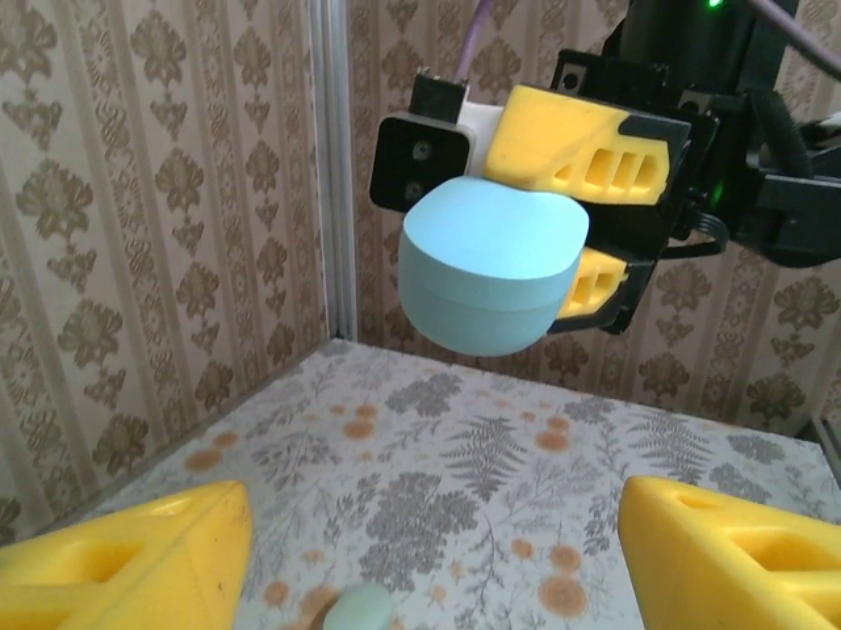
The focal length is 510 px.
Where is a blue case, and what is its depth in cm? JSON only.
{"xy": [493, 281], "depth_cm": 10.2}
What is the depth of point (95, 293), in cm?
51.7
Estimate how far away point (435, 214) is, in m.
0.116
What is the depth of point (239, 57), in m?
0.635
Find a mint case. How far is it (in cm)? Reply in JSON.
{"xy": [358, 610], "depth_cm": 38.6}
